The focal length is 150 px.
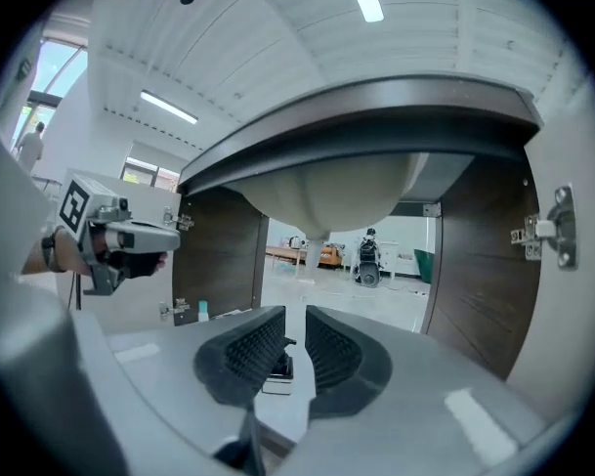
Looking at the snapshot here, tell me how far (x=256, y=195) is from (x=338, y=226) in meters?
0.219

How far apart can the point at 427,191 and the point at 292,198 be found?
0.404m

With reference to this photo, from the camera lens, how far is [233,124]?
2.418 m

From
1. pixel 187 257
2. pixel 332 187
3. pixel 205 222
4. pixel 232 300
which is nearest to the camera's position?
pixel 332 187

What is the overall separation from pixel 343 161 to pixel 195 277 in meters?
0.572

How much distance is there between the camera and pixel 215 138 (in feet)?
10.145

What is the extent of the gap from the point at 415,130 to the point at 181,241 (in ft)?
1.960

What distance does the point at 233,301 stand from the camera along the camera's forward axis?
0.615m

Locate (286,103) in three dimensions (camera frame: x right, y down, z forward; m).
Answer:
(-0.016, -0.195, 0.169)

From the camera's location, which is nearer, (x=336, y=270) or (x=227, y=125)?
(x=227, y=125)

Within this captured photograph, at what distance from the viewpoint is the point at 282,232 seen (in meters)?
5.106

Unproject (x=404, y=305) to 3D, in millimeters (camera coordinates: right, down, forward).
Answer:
(1191, 750, 1343)

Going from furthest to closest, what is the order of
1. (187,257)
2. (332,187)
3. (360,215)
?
(187,257) → (360,215) → (332,187)

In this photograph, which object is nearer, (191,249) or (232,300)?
(191,249)

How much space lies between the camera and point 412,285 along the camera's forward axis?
7.297ft

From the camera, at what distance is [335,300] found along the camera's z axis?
1496 mm

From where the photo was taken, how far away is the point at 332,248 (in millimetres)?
3508

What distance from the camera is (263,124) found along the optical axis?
0.189 meters

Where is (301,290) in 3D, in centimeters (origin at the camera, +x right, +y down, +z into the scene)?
(4.7, 63.8, 172.4)

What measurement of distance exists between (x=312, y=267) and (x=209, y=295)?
0.426 m

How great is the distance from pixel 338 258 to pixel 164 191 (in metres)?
3.583

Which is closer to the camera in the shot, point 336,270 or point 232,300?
point 232,300

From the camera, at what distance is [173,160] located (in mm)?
3181
